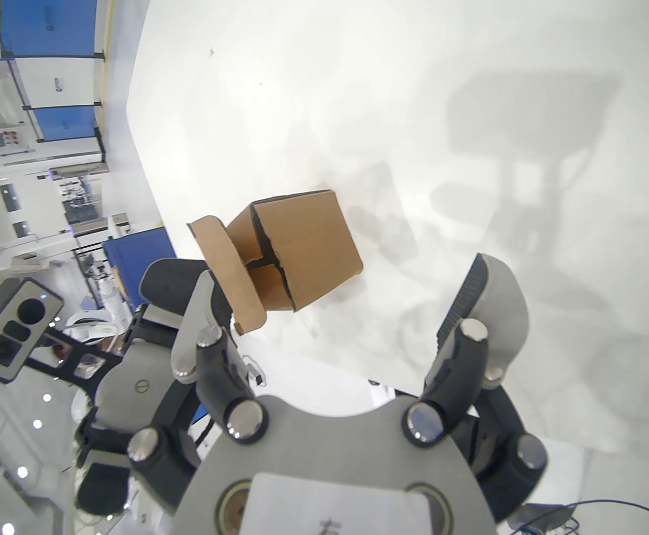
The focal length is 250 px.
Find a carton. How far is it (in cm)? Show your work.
Location: (304, 242)
Edges: (257, 201), (305, 306)
Apparent span = √((305 - 257)² + (306 - 201)²) = 115 px
Actual span ≈ 7.8 cm
Depth = focal length · actual span / apparent span = 250 · 7.8 / 115 = 17.0 cm
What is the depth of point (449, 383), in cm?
6.7
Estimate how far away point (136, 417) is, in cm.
14.9
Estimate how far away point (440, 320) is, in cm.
19.0
